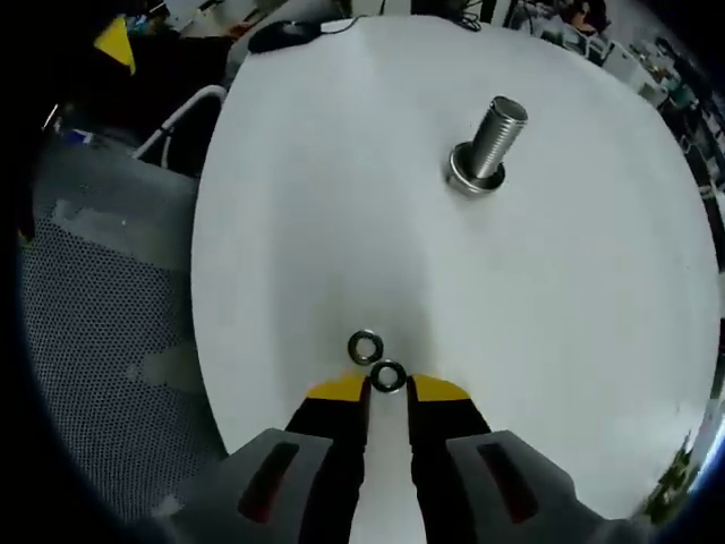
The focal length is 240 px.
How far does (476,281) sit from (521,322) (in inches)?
1.59

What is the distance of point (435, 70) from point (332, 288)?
225mm

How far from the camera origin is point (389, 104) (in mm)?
158

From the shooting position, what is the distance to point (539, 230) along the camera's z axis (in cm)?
13.6

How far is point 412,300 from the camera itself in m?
0.13

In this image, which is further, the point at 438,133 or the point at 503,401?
the point at 438,133

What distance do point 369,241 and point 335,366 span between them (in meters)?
0.07

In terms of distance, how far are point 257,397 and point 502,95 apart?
0.32 m

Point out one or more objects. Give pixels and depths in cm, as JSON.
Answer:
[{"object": "threaded stud", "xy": [493, 142], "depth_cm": 9.5}]

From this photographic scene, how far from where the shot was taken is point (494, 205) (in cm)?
14.0

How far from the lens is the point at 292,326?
0.13 m

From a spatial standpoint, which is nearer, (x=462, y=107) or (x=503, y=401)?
(x=503, y=401)

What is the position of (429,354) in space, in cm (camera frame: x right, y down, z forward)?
(2.8, 4.6, 12.5)

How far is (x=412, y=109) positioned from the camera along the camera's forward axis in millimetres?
157

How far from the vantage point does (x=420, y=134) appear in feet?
0.50

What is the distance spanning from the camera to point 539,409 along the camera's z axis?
115 mm

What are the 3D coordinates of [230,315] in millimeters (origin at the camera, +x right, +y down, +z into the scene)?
(-96, 29, 132)
